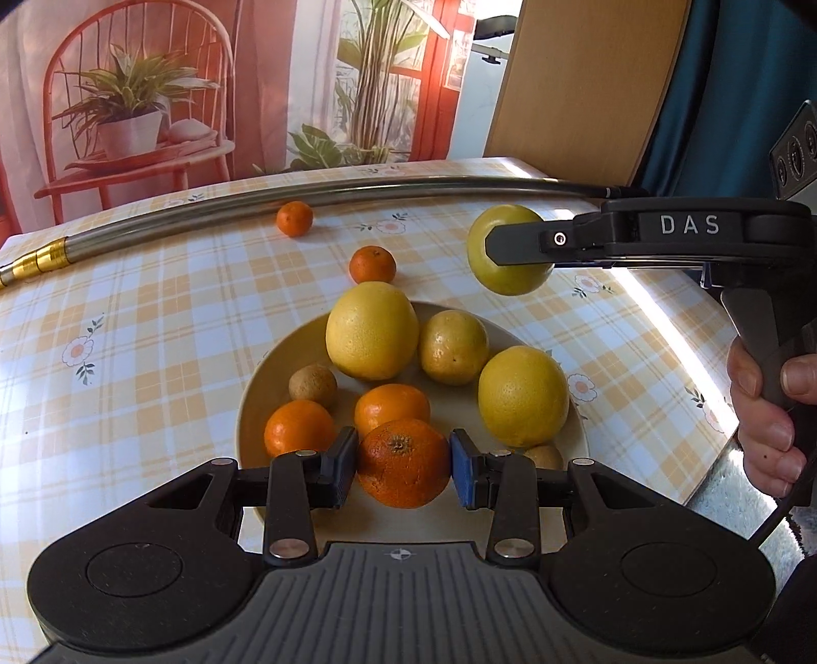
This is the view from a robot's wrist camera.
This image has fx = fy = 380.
Suppose the green apple and the yellow fruit at (373,328) trade spots. Would the green apple then be the one farther right in the image?
no
Moving your eyes upward from the bottom of the picture, which do you hit first: the green apple or the small orange at (389,402)?
the small orange
Which side of the yellow fruit at (373,328), right or left from the camera's view, can a gripper come in from sideways with no risk of bumping the green apple?
left
